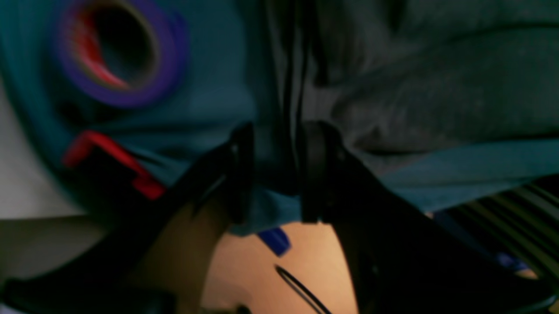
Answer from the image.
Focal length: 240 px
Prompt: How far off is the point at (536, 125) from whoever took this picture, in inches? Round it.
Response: About 5 in.

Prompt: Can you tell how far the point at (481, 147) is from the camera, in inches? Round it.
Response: The depth is 6 in.

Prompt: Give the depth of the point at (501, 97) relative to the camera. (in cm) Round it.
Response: It's roughly 13 cm from the lens.

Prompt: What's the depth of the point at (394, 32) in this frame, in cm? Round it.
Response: About 12 cm.

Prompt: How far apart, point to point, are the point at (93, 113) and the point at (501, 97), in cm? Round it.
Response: Around 23 cm, point to point.

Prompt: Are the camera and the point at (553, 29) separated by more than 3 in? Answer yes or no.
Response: yes

